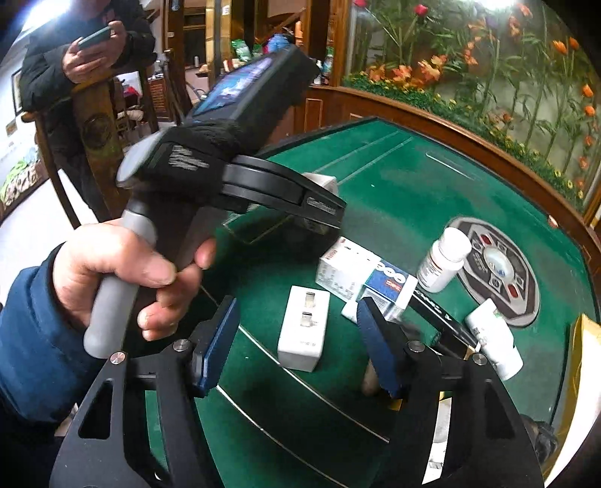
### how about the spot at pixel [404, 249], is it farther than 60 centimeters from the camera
No

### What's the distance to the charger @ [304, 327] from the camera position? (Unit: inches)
The charger @ [304, 327] sits about 4.7 inches away.

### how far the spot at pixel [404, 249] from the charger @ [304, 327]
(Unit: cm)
Somewhere around 15.9 centimeters.

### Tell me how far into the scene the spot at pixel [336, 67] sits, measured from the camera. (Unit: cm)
The spot at pixel [336, 67] sits about 109.0 centimeters away.

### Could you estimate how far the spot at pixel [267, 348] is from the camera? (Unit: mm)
That's 153 millimeters.

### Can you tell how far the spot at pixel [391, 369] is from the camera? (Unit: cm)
6.4 centimeters from the camera.

